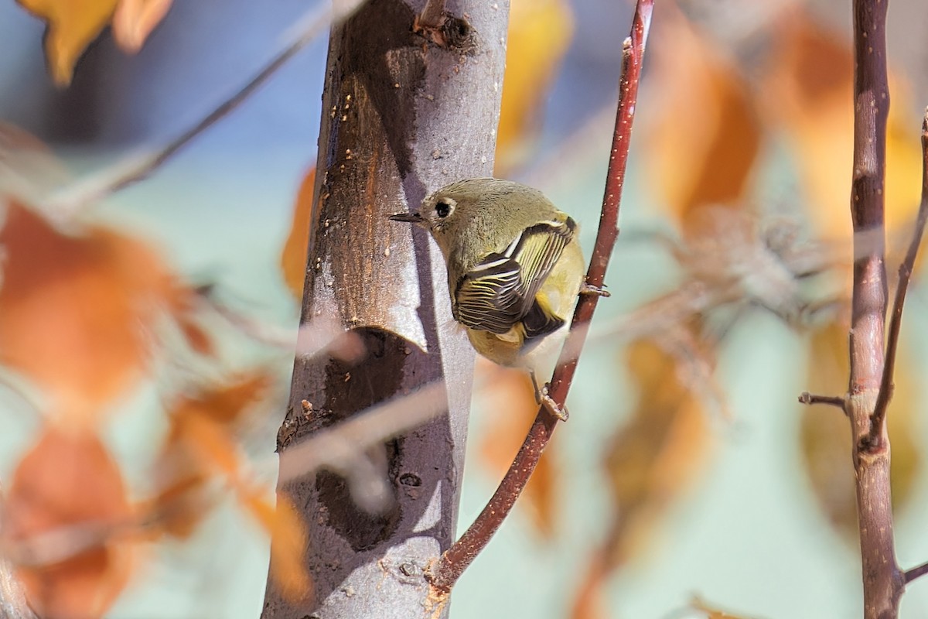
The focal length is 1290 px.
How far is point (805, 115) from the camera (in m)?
0.446
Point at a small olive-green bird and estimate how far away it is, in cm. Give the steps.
Location: (505, 264)
Edges: (465, 180), (538, 369)
Size in the image = sqrt((538 - 465)^2 + (369 - 180)^2) = 203 px
Actual size: about 5.9 cm
Distance = focal length * actual size / size in the image = 1290 * 5.9 / 203 = 37.5 cm
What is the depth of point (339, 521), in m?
0.339
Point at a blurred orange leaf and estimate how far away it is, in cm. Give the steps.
Location: (653, 449)
Edges: (622, 564), (671, 354)
Size in the image = sqrt((671 - 622)^2 + (564 - 354)^2) = 216 px
Actual size: about 7.7 cm
Distance = focal length * actual size / size in the image = 1290 * 7.7 / 216 = 46.0 cm
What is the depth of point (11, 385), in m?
0.356
